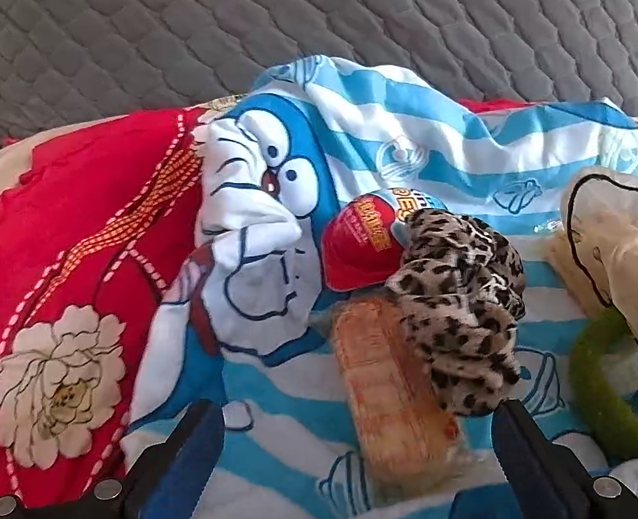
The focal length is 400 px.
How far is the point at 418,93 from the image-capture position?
227 mm

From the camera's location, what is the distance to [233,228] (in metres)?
0.174

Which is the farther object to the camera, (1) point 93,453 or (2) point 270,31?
(2) point 270,31

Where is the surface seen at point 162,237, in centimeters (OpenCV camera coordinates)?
(-9.7, -1.5, 23.8)

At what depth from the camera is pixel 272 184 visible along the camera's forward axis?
23.0 cm

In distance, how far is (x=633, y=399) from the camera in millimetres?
143

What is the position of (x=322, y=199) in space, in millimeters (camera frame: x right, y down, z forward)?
(2, -36, 239)

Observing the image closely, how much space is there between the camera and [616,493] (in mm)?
55

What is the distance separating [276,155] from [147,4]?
1.142ft

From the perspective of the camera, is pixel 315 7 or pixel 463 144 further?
pixel 315 7

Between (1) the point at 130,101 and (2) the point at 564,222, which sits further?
(1) the point at 130,101

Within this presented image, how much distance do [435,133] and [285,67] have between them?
98 mm

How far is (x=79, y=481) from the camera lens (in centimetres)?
13.5

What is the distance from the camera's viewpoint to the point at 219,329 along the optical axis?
168mm

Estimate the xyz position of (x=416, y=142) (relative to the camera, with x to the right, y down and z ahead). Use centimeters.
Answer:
(5.7, -7.1, 23.3)

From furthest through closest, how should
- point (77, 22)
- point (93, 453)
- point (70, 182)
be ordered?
point (77, 22)
point (70, 182)
point (93, 453)

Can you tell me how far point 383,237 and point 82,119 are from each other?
1.555 feet

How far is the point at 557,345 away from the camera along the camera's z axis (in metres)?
0.170

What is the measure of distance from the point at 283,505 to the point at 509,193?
0.219 metres

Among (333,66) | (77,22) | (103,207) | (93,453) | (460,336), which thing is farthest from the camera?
(77,22)

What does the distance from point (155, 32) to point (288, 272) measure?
1.265 feet

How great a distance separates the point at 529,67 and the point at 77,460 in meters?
0.580

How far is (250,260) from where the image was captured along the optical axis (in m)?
0.165
